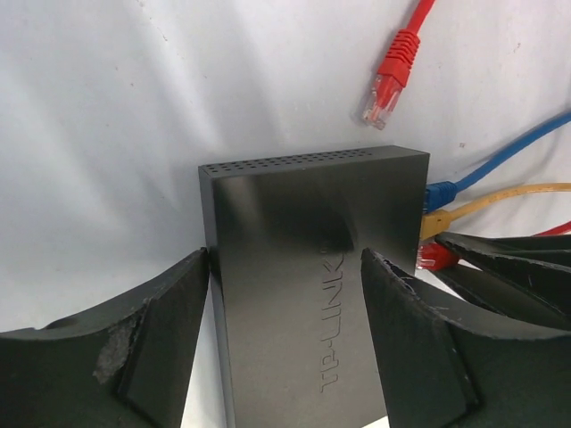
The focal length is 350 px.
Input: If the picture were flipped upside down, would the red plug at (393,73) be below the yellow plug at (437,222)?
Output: yes
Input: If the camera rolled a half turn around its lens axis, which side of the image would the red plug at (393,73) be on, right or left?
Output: left
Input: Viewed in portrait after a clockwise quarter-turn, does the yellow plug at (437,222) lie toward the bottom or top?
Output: bottom
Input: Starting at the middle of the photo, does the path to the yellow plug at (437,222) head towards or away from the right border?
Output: towards
